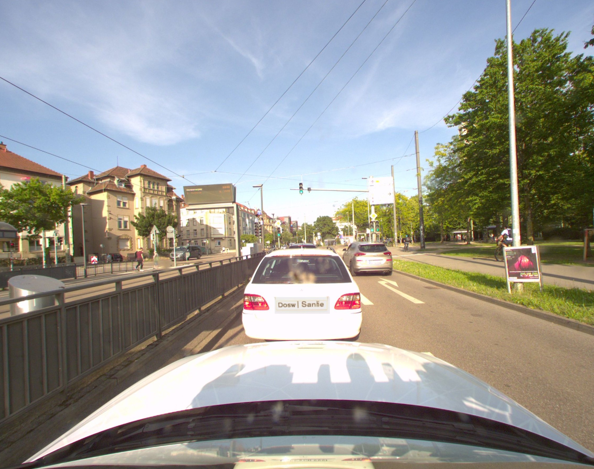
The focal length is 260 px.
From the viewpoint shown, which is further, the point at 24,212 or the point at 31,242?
the point at 31,242

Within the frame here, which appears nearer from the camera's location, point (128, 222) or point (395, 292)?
point (395, 292)

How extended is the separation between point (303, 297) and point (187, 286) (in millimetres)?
2427

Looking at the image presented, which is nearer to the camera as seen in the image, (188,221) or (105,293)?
(105,293)

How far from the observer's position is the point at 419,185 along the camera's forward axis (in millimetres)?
29529

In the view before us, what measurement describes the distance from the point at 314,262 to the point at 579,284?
777cm

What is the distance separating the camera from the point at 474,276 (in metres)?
8.78

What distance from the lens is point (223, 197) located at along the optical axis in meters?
8.75

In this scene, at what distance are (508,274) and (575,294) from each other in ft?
4.02

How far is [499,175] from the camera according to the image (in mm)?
14386

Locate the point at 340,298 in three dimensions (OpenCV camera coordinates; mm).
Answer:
(585, 854, 3409)

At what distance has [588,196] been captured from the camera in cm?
1064

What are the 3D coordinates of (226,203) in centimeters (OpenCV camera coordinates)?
(-240, -104, 886)

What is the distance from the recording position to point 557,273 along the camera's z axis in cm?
827

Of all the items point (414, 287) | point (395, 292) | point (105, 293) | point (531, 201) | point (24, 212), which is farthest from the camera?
point (24, 212)

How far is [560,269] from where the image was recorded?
9.01m

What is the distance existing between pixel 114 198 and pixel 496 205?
54.0 m

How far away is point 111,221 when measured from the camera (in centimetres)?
4527

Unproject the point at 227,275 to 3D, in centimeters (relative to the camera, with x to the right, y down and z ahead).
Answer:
(-189, 111, 699)

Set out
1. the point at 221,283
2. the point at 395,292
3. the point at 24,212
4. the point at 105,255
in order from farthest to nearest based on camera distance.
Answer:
the point at 105,255 > the point at 24,212 > the point at 395,292 > the point at 221,283

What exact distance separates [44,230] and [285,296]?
38961mm

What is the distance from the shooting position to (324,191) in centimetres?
1936

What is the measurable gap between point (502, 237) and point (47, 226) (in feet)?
138
